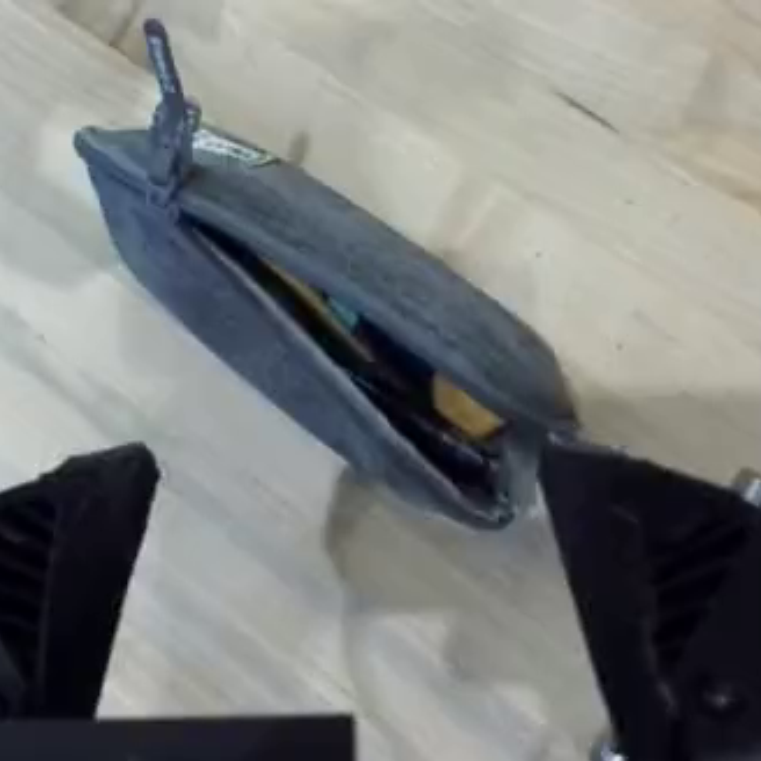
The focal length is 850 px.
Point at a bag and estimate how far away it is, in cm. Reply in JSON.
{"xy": [416, 418], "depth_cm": 32.6}
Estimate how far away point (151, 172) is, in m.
0.306
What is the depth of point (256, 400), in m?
0.400
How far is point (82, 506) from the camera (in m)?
0.161
